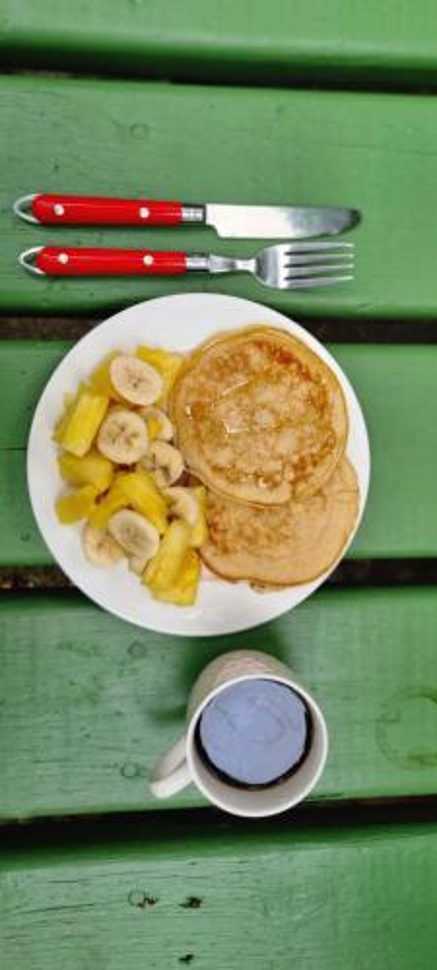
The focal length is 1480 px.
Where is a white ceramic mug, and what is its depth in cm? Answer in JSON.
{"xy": [218, 786], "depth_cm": 88.1}
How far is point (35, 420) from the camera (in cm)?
90.6
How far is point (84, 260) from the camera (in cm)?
92.9
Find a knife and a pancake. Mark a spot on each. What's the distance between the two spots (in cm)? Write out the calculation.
Knife: pixel (193, 214), depth ≈ 93.9 cm
Pancake: pixel (259, 416), depth ≈ 95.3 cm
Difference in the image plane ≈ 13.4 cm
Depth difference = 95.3 - 93.9 = 1.4 cm
Total distance = √(difference in the image plane² + depth difference²) = √(13.4² + 1.4²) = 13.5 cm
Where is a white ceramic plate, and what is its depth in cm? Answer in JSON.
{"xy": [47, 480], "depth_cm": 90.5}
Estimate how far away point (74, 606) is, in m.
0.952
